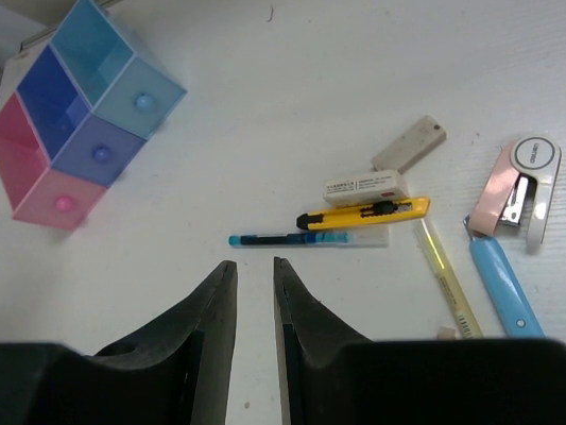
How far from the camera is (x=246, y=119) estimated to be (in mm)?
408

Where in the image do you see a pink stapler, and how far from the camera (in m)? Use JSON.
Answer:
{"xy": [518, 189], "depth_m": 0.261}

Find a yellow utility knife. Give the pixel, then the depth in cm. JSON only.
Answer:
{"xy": [363, 216], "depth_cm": 31.7}

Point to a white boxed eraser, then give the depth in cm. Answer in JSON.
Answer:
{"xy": [365, 184], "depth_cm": 30.0}

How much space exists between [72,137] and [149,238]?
12.7 centimetres

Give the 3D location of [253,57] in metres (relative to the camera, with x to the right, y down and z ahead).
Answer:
(-0.030, -0.157, 0.424)

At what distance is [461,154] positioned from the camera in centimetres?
30.3

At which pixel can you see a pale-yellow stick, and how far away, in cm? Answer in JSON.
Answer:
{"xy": [446, 276], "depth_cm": 28.1}

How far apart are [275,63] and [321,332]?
36.7 centimetres

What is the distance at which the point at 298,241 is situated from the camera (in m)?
0.339

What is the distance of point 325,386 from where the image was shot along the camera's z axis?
36 millimetres

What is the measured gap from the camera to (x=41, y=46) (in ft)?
2.179

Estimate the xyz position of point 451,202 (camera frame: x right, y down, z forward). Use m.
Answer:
(0.119, -0.007, 0.298)

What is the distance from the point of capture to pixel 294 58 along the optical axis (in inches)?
15.65

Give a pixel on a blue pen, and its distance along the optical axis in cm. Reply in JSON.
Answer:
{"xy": [288, 239], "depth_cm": 34.4}

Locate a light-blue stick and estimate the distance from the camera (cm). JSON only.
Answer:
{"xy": [507, 285], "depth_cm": 26.2}

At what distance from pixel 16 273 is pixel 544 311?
0.586 m

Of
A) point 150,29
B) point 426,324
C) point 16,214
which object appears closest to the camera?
point 426,324

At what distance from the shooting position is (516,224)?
0.261 metres

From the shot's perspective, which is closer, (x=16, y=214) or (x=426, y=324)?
(x=426, y=324)

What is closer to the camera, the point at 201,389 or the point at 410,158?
the point at 201,389

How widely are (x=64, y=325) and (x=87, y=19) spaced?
0.365 metres

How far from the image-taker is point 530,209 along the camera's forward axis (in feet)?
0.894
